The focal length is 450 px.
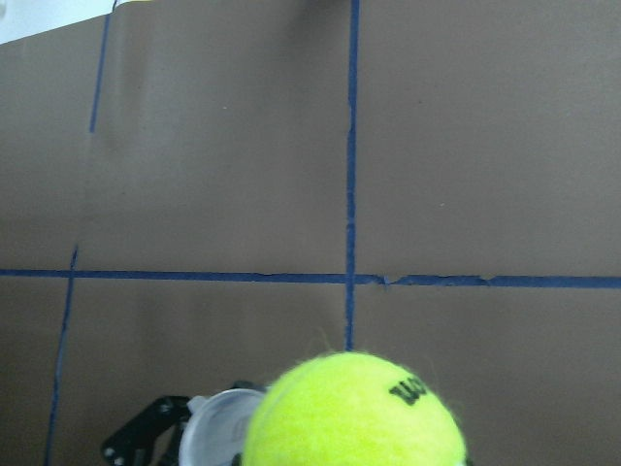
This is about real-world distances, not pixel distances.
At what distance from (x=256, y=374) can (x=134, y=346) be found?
0.175 m

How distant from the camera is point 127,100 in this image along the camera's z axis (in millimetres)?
640

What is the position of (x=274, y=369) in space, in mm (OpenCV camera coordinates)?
(-40, 146, 477)

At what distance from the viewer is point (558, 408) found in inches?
14.71

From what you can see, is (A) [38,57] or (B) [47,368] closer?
(B) [47,368]

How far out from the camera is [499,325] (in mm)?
402

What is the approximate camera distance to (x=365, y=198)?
47.3cm

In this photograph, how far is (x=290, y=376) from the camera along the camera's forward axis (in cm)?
15.8

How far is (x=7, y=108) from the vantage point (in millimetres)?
748

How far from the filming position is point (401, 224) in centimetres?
45.4

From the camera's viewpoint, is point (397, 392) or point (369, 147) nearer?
point (397, 392)

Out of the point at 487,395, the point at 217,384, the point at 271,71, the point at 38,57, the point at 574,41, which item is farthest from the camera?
the point at 38,57

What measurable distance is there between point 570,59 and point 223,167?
38.4 cm

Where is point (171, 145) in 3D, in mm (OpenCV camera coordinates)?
(-185, -114, 592)

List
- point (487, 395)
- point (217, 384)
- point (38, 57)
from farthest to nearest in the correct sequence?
point (38, 57) → point (217, 384) → point (487, 395)

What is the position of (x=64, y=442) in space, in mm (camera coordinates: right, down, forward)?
(-314, 268, 567)

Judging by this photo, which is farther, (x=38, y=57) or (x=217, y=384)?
(x=38, y=57)

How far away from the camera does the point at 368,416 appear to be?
0.135 m

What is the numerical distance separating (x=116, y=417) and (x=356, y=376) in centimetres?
50.3

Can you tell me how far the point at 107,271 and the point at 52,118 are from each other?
28.2 centimetres

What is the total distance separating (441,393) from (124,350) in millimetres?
380

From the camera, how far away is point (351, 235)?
1.548 feet

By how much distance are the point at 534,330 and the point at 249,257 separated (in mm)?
297
